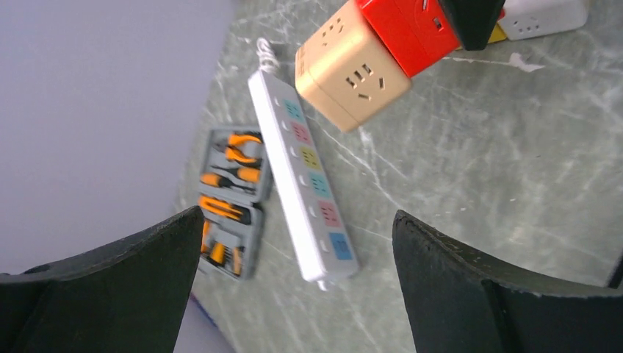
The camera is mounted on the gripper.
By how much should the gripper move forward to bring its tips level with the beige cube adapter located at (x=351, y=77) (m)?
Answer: ~0.090 m.
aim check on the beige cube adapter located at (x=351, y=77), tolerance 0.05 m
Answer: Yes.
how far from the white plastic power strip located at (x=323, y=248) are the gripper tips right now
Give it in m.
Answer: ~0.207 m.
